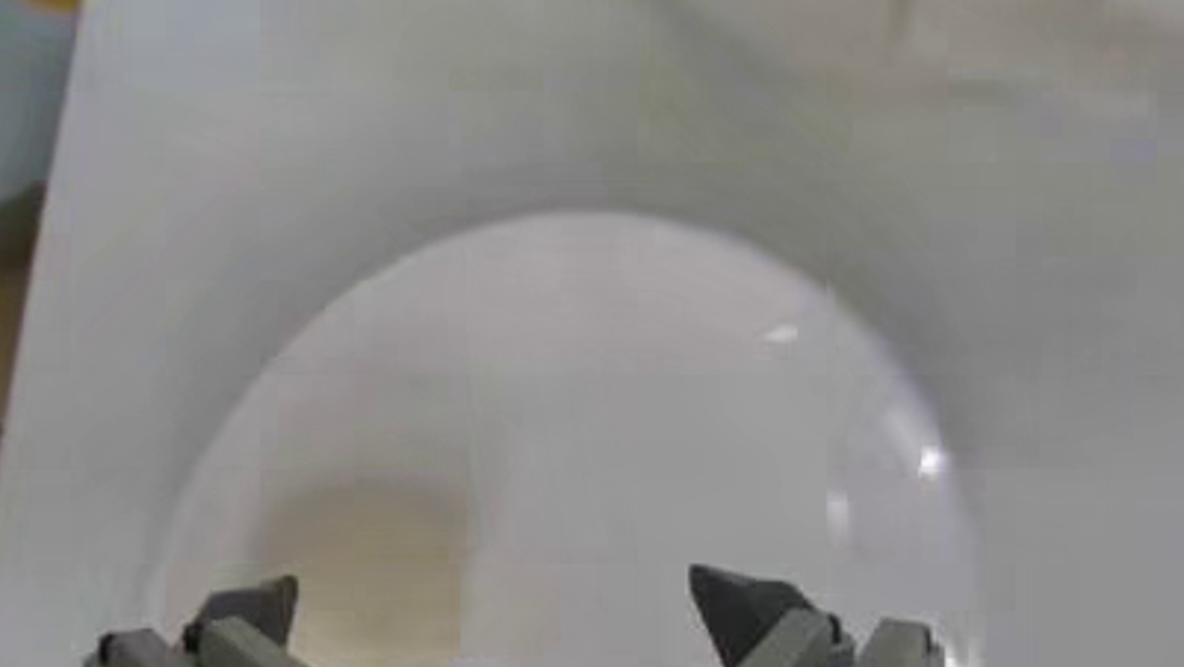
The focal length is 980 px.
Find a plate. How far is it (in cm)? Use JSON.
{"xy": [689, 402], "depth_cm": 37.2}
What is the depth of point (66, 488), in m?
0.338
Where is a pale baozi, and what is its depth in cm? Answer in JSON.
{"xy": [364, 562], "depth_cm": 35.2}
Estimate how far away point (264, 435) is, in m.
0.329
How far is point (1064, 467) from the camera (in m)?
0.411
